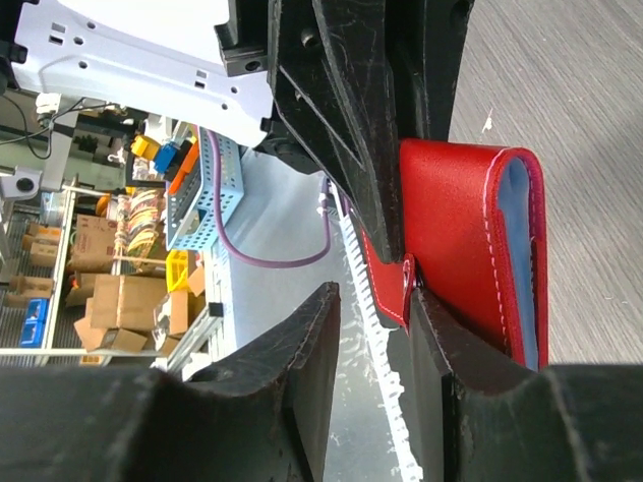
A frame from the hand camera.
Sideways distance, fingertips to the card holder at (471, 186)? Right 2.4 centimeters.
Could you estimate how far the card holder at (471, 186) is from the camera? 10.4 centimeters.
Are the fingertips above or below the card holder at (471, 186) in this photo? Below.
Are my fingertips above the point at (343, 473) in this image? Yes.
